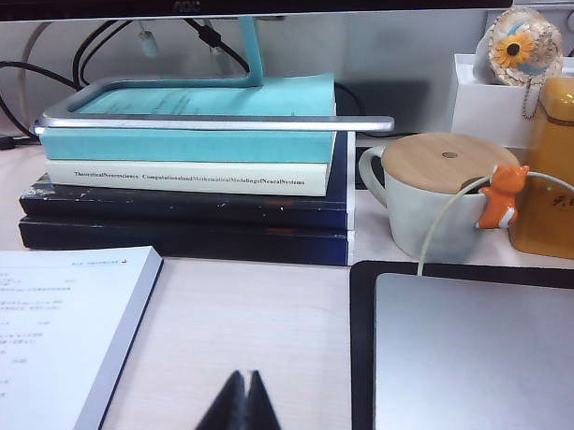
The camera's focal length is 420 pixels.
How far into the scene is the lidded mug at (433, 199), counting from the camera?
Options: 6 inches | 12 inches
12 inches
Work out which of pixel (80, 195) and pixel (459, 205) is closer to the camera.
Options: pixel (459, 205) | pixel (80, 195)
pixel (459, 205)
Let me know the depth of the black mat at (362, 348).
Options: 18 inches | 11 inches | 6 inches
11 inches
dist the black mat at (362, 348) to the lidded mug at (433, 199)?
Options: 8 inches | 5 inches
5 inches
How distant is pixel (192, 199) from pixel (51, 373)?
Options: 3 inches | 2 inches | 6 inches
6 inches
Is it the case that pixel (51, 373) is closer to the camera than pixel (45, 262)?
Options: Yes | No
Yes
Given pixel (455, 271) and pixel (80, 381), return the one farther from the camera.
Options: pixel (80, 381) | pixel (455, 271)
pixel (455, 271)
